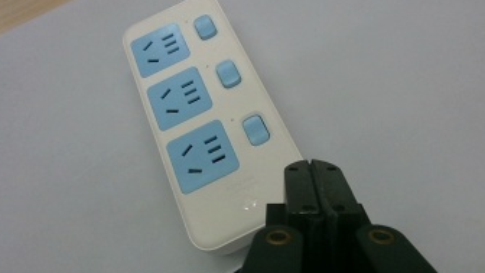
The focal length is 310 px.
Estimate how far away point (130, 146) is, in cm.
21.5
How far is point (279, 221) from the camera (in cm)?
8.6
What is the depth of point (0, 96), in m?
0.247
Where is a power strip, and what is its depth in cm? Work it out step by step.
Location: (227, 149)
Edges: (159, 149), (269, 97)
Size in the image = sqrt((269 - 159)^2 + (149 - 97)^2) = 122 px
True size: about 6.9 cm
Distance = focal length * true size / size in the image = 310 * 6.9 / 122 = 17.5 cm
